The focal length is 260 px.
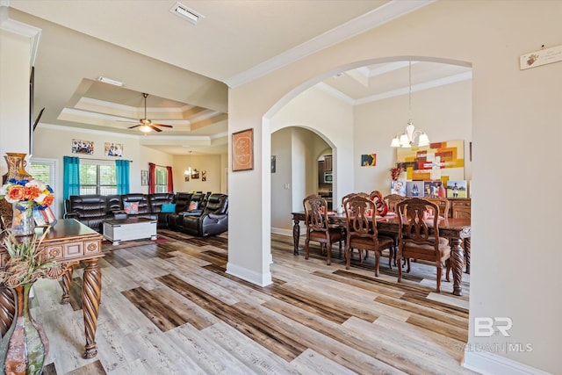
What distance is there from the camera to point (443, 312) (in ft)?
8.05

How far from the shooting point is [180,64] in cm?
304

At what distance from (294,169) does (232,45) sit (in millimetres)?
3882

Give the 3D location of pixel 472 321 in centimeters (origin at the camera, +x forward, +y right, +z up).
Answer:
(171, 127, -89)

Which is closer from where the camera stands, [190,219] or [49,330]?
[49,330]

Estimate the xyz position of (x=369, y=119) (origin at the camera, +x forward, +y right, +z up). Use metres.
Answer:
(5.75, 1.96, 1.50)

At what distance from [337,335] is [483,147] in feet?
5.68

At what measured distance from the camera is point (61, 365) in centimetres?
173

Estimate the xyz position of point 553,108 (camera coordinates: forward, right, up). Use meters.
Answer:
(1.45, 1.53, 0.44)

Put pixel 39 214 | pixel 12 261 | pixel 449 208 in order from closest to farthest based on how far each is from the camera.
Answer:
pixel 12 261 < pixel 39 214 < pixel 449 208

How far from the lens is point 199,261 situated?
13.6 feet

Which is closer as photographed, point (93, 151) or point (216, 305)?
point (216, 305)

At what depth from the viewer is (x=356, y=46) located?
2334 mm

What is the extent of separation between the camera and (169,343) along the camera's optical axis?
1983 mm

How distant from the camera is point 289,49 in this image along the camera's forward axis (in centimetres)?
274

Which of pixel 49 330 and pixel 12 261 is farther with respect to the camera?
pixel 49 330

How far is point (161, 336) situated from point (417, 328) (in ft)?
6.92

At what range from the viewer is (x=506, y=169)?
62.7 inches

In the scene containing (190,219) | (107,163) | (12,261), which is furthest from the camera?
(107,163)

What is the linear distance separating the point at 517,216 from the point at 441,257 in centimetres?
150

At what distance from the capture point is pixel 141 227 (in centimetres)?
566

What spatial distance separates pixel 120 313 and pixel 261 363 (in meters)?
1.55

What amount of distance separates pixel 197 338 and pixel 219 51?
2746mm
